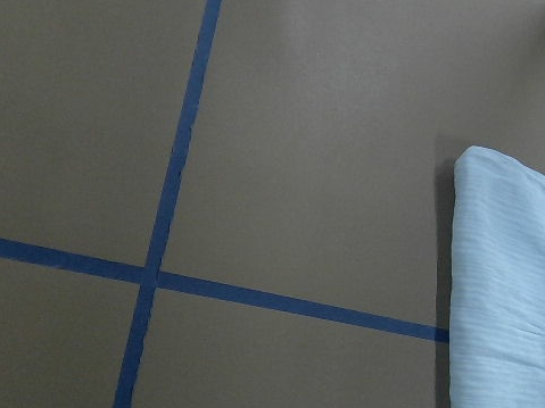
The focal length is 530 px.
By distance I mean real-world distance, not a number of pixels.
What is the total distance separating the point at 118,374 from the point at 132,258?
65 millimetres

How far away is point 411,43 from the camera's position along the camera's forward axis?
0.446 m

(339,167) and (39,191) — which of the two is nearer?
(39,191)

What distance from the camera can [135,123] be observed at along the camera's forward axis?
336mm

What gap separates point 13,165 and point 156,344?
128 millimetres

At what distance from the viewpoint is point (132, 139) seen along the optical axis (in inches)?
13.08

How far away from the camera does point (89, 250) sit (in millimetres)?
307

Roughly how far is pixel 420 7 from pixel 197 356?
348mm

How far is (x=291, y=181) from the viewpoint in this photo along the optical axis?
369 mm

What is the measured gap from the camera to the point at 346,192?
385mm

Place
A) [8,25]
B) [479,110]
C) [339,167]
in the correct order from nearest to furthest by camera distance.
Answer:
[8,25] → [339,167] → [479,110]

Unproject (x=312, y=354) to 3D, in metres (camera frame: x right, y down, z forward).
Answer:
(0.026, 0.099, 0.345)

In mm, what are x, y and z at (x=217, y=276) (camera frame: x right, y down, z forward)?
(-34, 46, 333)

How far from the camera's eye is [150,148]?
13.21 inches

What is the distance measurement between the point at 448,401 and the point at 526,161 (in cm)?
23.0

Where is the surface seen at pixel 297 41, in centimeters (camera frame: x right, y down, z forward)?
(1.9, -12.2, 39.9)

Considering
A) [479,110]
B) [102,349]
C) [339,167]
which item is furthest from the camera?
[479,110]

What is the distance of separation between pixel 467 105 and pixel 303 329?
252 mm

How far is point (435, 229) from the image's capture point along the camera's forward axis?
41.0cm

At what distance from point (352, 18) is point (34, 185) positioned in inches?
10.63

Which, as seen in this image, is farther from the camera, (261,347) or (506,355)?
(506,355)

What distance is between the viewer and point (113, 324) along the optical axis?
30.3cm

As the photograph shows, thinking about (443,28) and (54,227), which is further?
(443,28)
